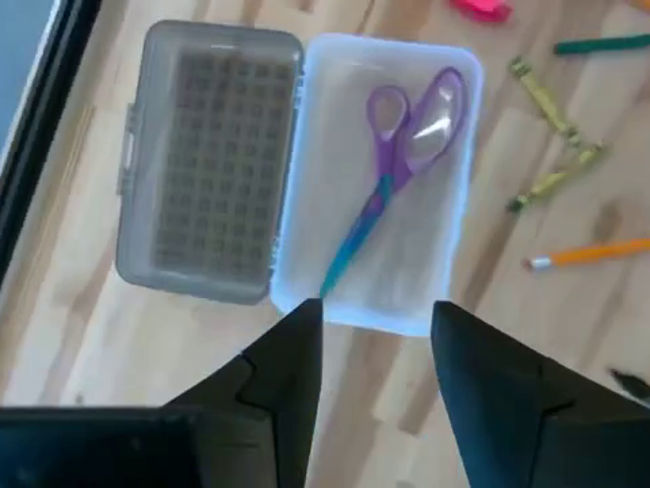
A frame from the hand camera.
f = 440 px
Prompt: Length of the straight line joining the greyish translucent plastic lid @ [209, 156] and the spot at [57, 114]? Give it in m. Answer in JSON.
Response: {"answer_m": 0.15}

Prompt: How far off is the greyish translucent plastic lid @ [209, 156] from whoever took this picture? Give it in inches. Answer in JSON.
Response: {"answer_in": 15}

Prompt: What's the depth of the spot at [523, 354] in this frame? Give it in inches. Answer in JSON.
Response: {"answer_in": 3}

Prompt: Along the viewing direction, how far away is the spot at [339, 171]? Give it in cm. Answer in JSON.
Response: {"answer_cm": 36}

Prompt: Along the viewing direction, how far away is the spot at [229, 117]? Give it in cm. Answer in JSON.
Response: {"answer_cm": 38}

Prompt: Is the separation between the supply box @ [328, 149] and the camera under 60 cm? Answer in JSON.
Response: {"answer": true}

